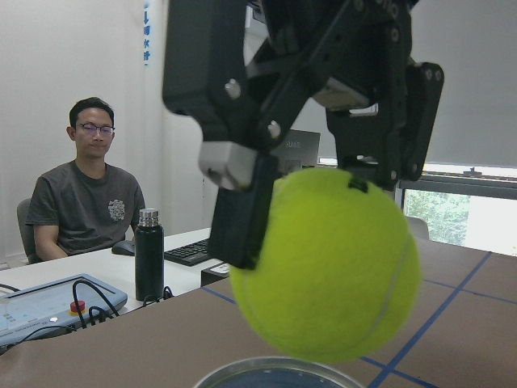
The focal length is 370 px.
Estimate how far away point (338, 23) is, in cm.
12.1
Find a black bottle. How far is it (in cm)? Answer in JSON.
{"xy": [149, 230], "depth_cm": 91.7}
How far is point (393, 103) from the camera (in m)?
0.153
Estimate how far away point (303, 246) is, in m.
0.121
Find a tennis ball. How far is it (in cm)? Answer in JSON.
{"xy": [327, 294], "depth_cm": 12.2}
